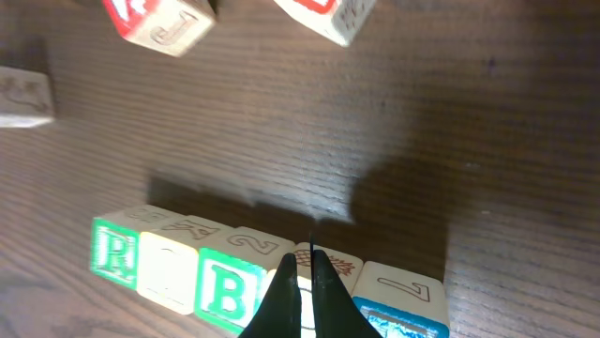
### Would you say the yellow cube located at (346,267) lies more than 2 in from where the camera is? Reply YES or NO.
YES.

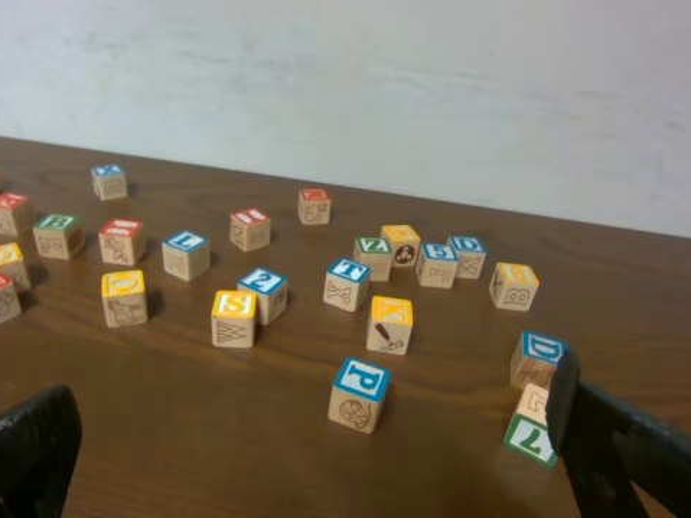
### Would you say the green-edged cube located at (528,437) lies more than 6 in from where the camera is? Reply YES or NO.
YES.

